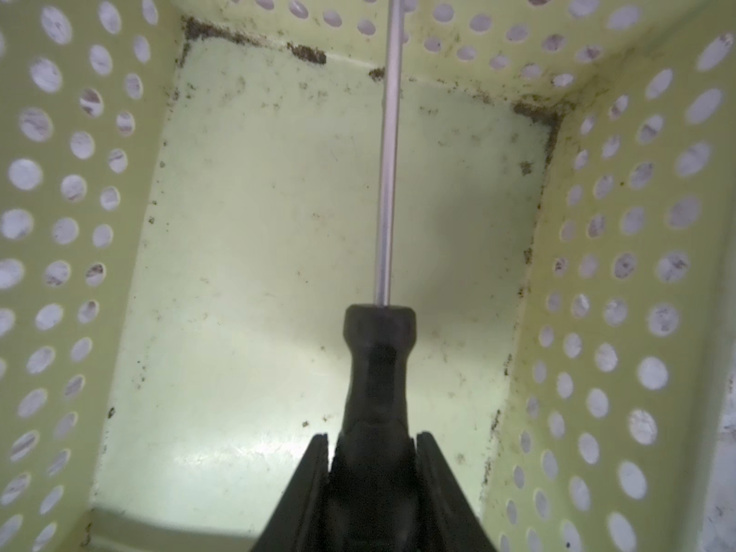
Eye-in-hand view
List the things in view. Screwdriver, perforated basket, gripper fingers
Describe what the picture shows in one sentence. A gripper holds a screwdriver with a black handle and a metal shaft over a dirty, pale yellow-green plastic basket with holes in its sides.
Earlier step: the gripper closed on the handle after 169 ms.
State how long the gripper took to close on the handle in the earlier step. The gripper took 169 ms to close on the handle.
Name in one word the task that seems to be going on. Placing
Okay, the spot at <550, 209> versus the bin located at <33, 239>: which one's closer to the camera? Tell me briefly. The bin located at <33, 239>, by the look of it.
